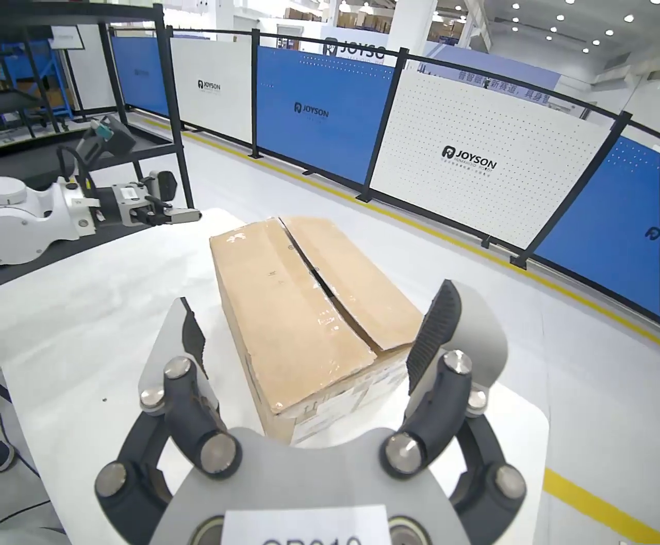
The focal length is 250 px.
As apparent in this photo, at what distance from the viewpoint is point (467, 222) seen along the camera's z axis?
83.89 inches

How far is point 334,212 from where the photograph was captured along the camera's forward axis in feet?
7.088

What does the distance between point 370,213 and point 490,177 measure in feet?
3.163

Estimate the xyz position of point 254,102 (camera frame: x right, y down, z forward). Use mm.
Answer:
(-709, -1818, 2570)

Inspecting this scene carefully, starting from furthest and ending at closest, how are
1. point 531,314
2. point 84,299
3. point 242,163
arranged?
point 242,163 > point 531,314 > point 84,299

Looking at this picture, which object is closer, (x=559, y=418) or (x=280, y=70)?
(x=559, y=418)

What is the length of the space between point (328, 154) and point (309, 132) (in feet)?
0.957

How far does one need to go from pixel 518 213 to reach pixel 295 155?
7.074 ft

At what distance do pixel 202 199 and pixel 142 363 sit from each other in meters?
1.863

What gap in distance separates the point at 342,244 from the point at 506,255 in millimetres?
2226

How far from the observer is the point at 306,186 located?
245.0 centimetres

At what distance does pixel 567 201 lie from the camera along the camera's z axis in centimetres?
167.7

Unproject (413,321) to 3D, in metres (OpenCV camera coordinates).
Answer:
(0.119, 0.062, 0.331)

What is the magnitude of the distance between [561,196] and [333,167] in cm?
187.6

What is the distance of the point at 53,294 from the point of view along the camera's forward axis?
0.479 metres

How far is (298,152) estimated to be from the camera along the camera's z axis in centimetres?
265.5

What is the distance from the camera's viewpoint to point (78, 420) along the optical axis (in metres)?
0.338

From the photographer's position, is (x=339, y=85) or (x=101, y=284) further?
(x=339, y=85)

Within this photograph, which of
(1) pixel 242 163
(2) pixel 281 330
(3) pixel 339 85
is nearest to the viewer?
(2) pixel 281 330

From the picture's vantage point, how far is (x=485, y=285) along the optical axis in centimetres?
172.7

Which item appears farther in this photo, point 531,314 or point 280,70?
point 280,70

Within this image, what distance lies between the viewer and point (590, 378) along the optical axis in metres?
1.261

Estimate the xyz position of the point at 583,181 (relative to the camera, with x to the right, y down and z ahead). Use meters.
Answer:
(1.780, -0.646, 1.573)
